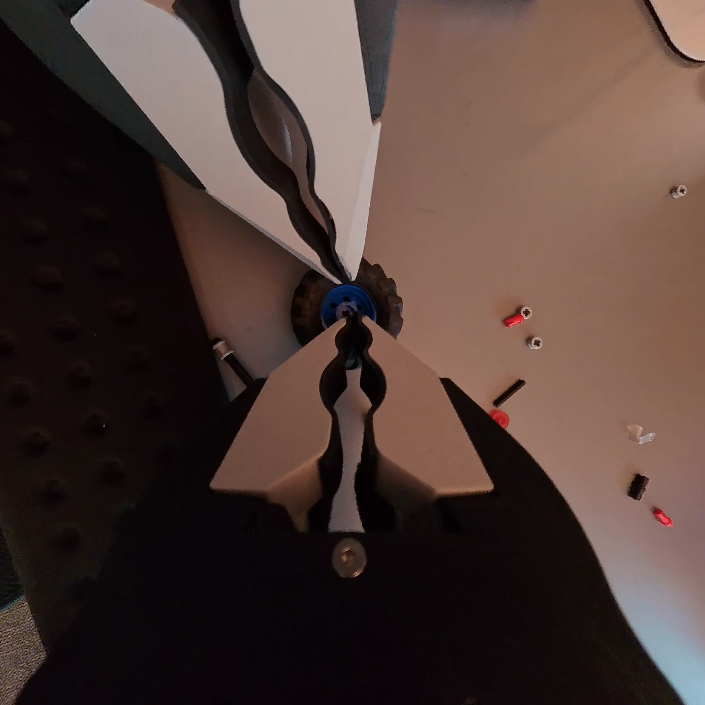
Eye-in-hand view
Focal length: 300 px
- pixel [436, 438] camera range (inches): 3.0
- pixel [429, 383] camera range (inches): 3.7
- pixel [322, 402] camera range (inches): 3.4
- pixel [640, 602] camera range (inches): 7.5
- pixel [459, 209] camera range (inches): 7.1
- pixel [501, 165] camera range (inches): 7.3
